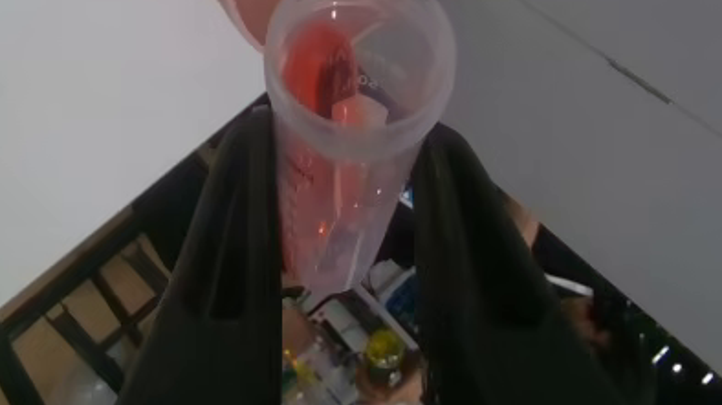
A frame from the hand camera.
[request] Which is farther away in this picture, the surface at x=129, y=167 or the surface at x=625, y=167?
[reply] the surface at x=625, y=167
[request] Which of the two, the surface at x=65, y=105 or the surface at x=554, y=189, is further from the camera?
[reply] the surface at x=554, y=189
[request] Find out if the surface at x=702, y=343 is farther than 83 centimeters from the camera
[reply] no
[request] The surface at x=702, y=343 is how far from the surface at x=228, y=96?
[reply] 43.0 centimeters
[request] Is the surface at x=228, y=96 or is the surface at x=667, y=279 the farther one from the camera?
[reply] the surface at x=667, y=279
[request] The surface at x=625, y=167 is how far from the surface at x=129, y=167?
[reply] 35.8 centimeters
